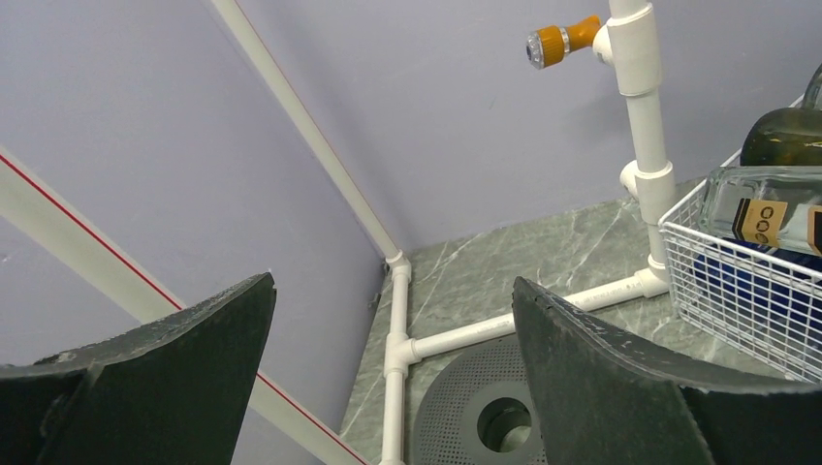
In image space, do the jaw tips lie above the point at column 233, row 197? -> No.
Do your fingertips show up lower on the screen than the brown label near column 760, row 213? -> Yes.
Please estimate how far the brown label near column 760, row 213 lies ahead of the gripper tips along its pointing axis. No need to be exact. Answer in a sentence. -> The along-axis distance from the fingertips to the brown label near column 760, row 213 works out to 14 cm.
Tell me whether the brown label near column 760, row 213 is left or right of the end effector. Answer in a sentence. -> To line up with the brown label near column 760, row 213, the gripper must shift right.
